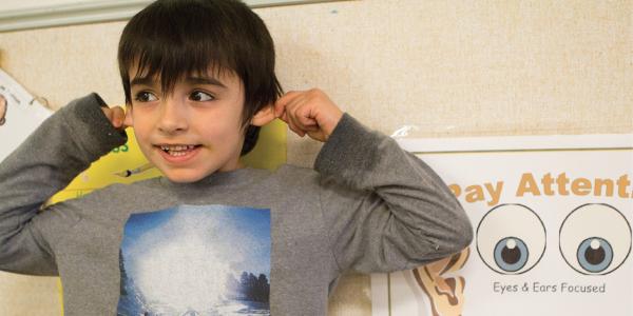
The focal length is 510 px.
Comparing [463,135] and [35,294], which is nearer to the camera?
[463,135]

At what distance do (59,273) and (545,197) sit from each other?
653mm

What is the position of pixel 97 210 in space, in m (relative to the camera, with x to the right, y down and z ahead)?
(-0.29, 0.07, 0.67)

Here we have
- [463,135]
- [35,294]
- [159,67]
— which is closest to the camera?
[159,67]

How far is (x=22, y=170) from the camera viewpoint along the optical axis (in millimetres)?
670

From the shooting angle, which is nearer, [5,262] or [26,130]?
[5,262]

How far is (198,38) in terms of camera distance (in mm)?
589

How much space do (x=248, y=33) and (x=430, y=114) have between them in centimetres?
28

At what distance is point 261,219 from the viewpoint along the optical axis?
24.8 inches

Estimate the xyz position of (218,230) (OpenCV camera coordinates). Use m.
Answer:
(-0.12, 0.09, 0.63)

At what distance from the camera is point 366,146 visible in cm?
59

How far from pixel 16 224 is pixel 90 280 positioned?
0.13 meters

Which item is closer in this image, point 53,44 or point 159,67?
point 159,67

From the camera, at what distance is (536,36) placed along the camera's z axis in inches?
27.4

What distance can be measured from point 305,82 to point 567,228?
41cm

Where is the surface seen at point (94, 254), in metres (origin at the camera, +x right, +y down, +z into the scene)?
(-0.29, 0.12, 0.65)

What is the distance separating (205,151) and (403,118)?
0.94ft

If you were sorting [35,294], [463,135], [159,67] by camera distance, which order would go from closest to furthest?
[159,67]
[463,135]
[35,294]

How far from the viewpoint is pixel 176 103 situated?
1.95ft

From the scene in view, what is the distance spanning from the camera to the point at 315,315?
0.62 m

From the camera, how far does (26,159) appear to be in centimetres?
67

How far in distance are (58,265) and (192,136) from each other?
0.87 feet

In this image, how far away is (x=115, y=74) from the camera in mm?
813
